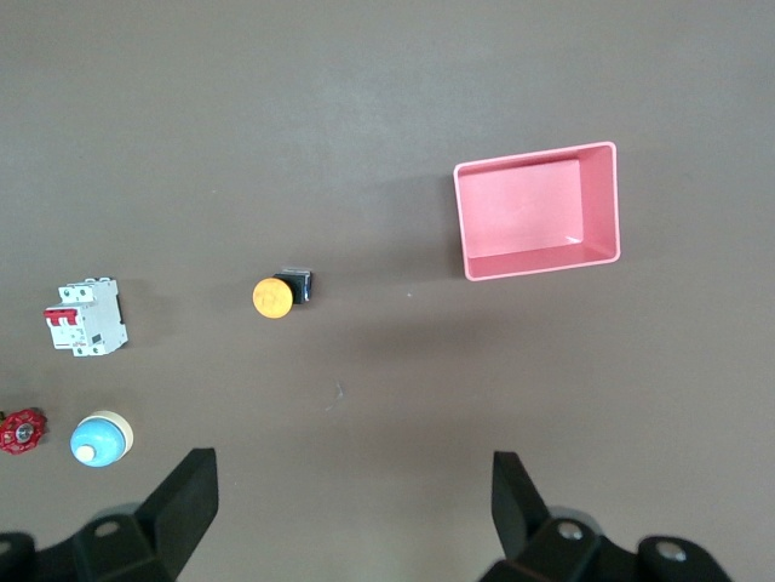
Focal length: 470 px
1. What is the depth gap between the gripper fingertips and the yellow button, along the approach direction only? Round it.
28 cm
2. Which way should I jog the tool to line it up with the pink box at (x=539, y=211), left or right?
Right
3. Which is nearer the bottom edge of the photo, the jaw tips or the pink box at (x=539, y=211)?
The jaw tips
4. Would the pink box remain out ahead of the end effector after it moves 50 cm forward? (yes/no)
No
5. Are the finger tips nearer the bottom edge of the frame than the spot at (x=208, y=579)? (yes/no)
No
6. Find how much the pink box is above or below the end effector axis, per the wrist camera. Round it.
11 cm up
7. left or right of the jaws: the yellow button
Left
